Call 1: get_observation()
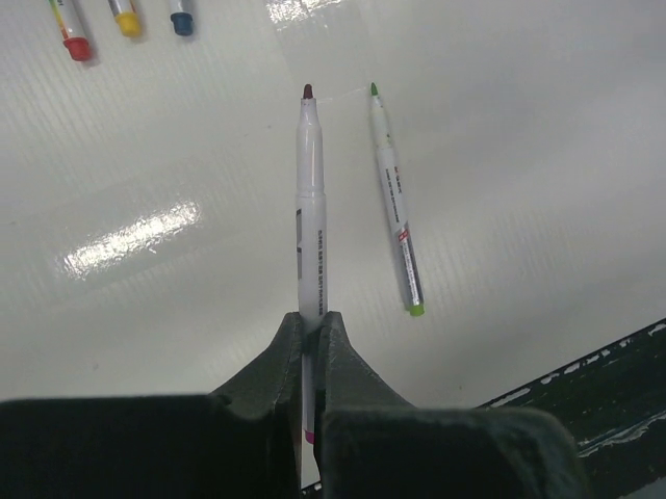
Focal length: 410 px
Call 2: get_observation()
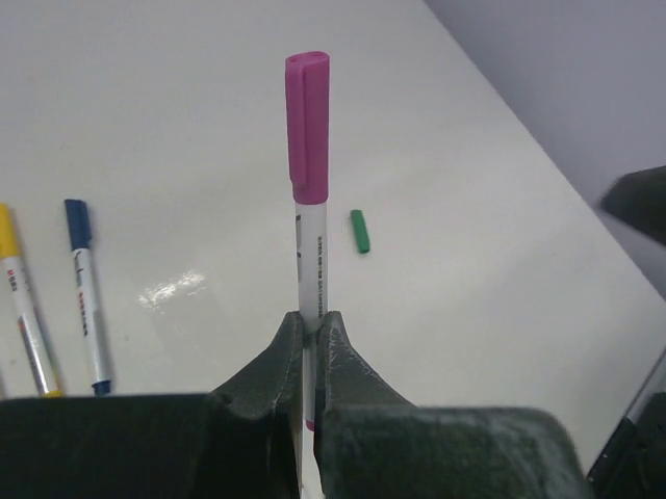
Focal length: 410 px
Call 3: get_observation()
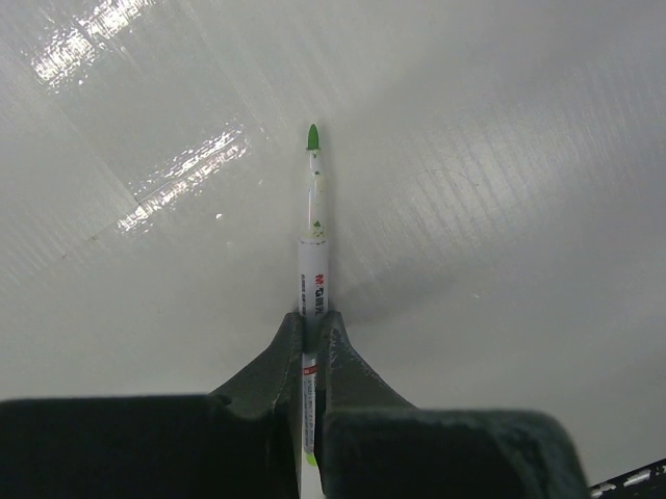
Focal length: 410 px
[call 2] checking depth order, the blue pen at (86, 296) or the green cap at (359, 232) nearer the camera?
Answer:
the blue pen
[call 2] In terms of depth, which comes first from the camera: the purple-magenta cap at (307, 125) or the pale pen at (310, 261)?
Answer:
the purple-magenta cap
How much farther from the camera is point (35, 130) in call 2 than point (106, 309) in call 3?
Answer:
16.1 centimetres
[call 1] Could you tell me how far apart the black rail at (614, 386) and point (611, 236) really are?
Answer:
10.6 centimetres
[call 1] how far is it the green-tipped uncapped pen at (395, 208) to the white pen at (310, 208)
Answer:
10.4 centimetres
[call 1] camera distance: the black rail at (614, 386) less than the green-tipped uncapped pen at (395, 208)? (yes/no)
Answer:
no
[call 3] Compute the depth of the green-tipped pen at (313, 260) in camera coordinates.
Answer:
13.5 centimetres
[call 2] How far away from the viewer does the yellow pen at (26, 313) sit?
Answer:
24.6 centimetres
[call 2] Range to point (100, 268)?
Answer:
28.2 centimetres
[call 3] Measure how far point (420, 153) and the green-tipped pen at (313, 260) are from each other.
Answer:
4.9 centimetres
